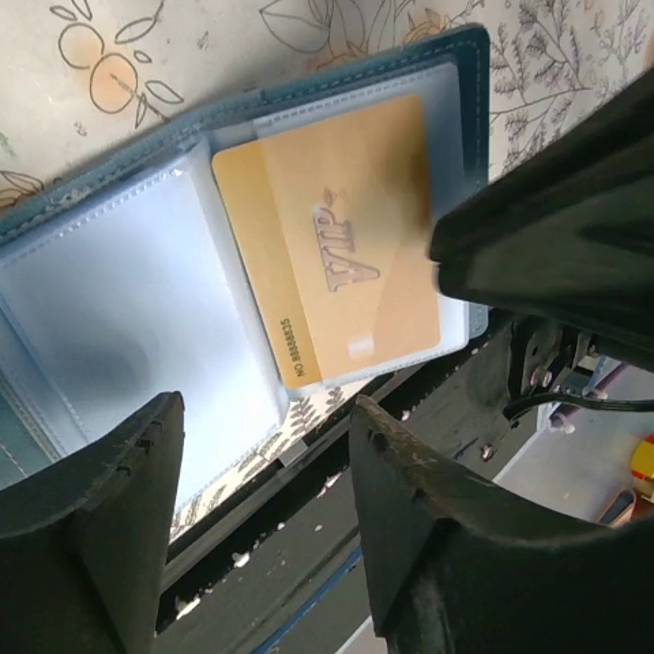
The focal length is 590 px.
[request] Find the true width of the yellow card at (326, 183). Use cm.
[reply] 5
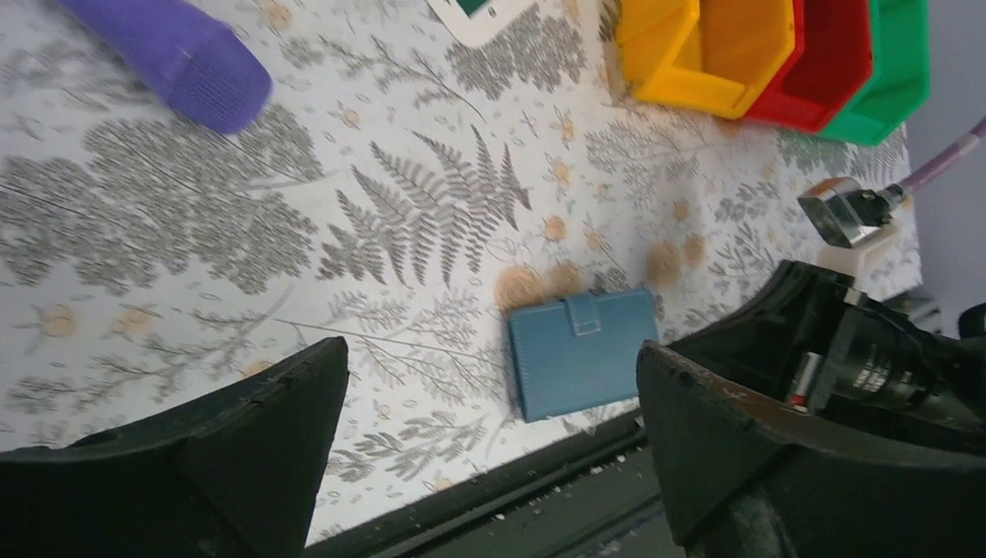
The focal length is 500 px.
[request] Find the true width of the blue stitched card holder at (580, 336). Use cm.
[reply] 8
